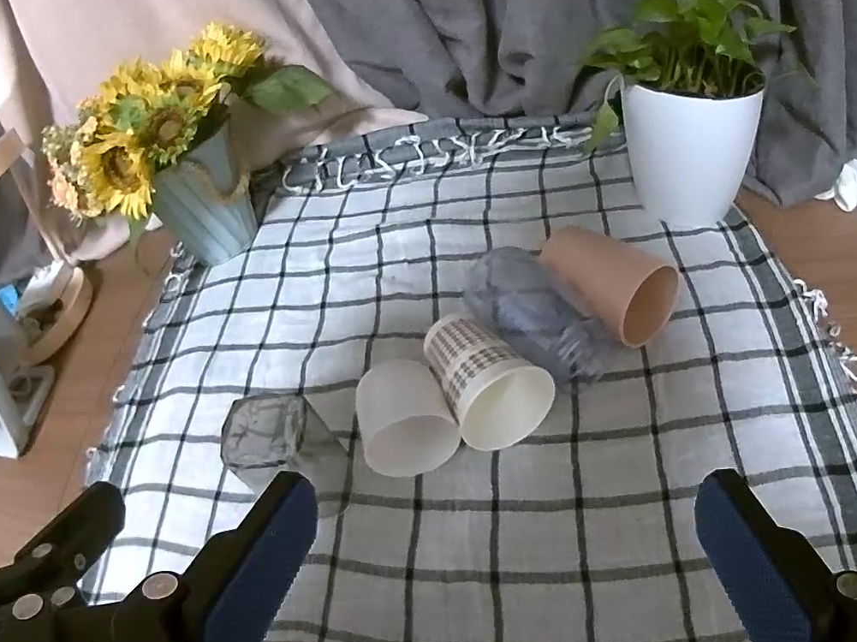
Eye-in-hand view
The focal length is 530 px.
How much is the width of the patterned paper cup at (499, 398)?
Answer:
roughly 2.4 inches
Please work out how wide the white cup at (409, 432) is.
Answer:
roughly 2.5 inches
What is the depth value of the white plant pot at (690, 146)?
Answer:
roughly 17.0 inches
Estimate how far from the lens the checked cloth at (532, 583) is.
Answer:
roughly 12.1 inches
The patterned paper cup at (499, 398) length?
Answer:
roughly 4.0 inches
